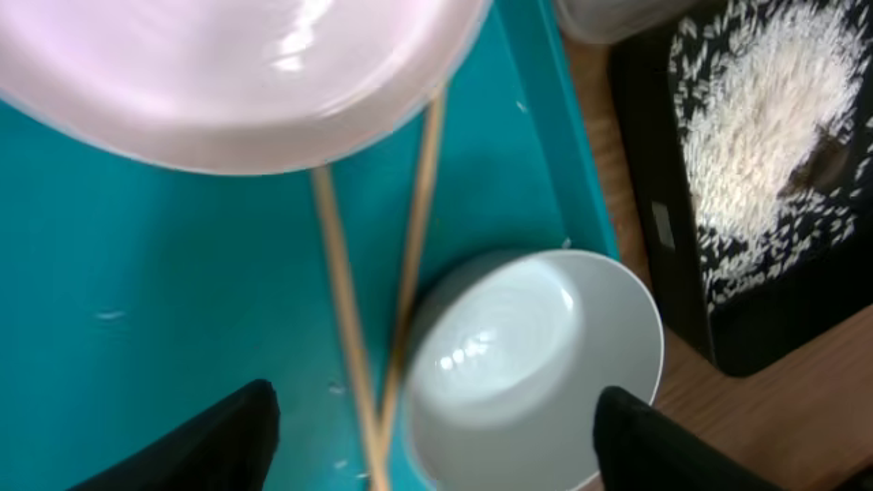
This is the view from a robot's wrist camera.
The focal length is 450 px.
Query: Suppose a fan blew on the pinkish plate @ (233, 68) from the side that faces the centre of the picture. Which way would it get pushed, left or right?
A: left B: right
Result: A: left
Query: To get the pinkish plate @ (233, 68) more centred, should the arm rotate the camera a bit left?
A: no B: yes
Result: B: yes
